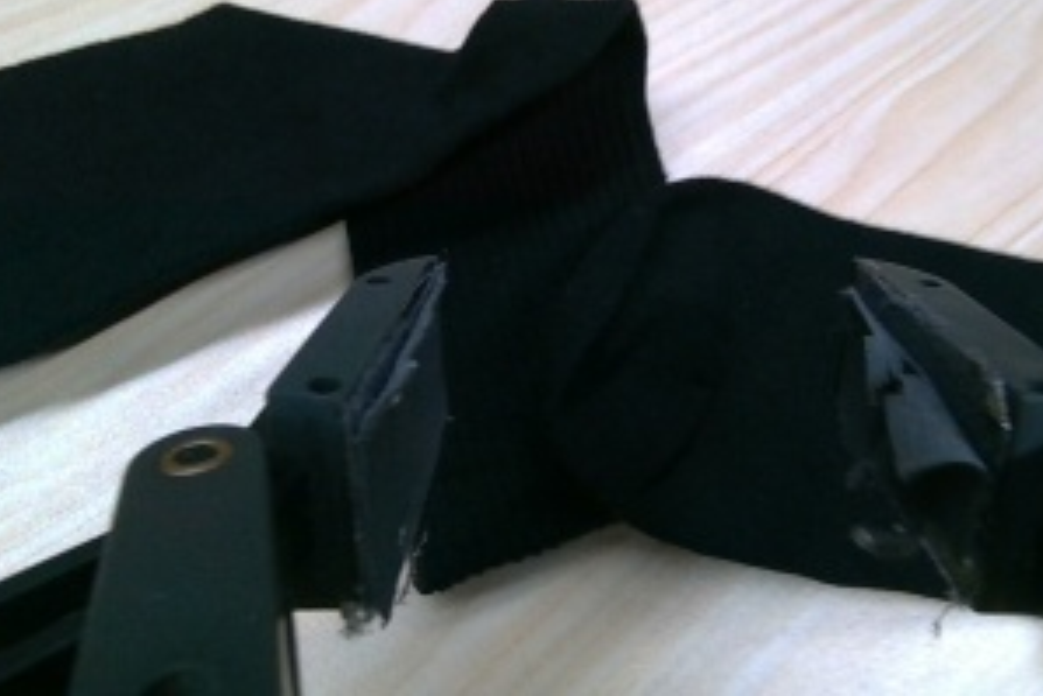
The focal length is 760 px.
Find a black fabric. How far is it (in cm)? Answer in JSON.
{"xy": [71, 180], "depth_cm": 16.1}
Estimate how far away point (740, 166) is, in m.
0.19
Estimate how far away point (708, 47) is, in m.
0.20
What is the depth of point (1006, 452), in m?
0.07
